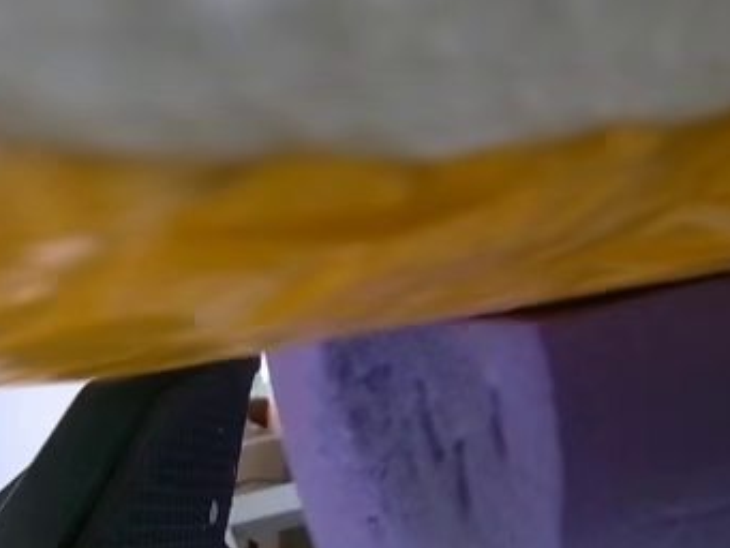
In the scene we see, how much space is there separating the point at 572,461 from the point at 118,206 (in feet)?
0.129

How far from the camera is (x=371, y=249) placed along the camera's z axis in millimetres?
54

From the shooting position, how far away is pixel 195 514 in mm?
79

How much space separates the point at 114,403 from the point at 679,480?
4.9cm

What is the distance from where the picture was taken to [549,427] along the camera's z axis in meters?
0.065

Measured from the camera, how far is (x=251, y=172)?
47 millimetres

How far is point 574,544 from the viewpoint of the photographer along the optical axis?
0.068 metres

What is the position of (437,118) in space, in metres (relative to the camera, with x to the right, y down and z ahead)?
(0.004, -0.008, 0.046)

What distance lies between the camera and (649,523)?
0.071 m

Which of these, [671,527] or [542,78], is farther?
[671,527]

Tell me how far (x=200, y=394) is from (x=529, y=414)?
0.102 ft

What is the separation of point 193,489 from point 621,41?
2.18 inches

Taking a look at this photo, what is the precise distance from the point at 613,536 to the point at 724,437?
0.014 metres

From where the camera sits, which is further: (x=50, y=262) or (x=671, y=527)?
(x=671, y=527)

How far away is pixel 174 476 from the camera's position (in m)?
0.074

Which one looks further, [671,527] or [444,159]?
[671,527]

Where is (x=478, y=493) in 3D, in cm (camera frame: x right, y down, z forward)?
(1.1, 2.1, 7.9)

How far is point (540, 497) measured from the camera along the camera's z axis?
0.223 feet

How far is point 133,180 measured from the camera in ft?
0.151

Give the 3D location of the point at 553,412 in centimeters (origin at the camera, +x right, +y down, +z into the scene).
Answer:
(1.5, 1.1, 6.4)
